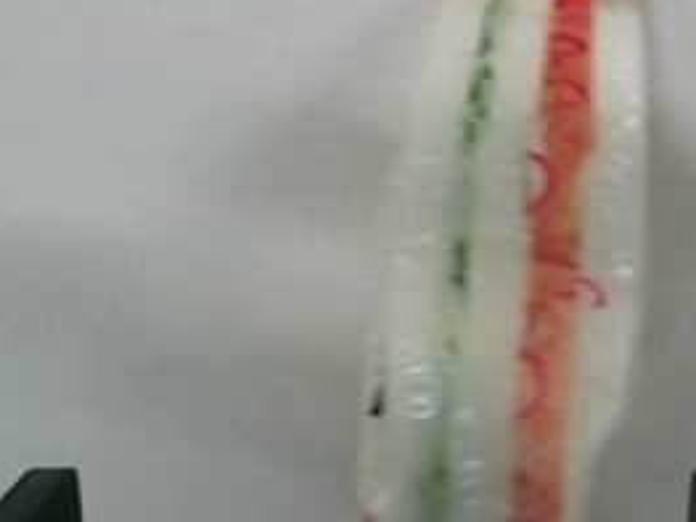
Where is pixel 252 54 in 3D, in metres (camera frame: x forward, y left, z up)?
(0.263, 0.024, 0.053)

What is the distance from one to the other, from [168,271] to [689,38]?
15.0cm

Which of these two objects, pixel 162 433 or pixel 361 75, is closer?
pixel 361 75

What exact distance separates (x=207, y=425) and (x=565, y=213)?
144 millimetres

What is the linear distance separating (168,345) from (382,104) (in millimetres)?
90

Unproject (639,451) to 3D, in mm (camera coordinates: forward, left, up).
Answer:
(280, -80, -52)

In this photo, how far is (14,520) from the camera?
0.14m

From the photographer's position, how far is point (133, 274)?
0.29 meters

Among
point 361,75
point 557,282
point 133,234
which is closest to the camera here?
point 557,282

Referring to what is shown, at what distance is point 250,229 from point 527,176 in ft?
0.35

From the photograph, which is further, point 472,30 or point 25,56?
point 25,56

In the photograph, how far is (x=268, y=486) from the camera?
0.30 meters

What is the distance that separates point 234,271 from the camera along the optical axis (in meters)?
0.28

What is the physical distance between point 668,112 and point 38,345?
182 mm

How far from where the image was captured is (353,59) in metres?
0.26

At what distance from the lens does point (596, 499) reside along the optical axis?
0.29 m

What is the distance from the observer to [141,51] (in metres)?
0.27

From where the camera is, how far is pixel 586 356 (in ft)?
0.63

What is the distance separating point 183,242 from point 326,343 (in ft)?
0.15

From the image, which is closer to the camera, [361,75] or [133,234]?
[361,75]

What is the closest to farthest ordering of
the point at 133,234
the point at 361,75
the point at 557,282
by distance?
the point at 557,282, the point at 361,75, the point at 133,234

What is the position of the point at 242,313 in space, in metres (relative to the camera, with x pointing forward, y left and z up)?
(0.286, 0.028, -0.014)

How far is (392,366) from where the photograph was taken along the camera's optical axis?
200 millimetres
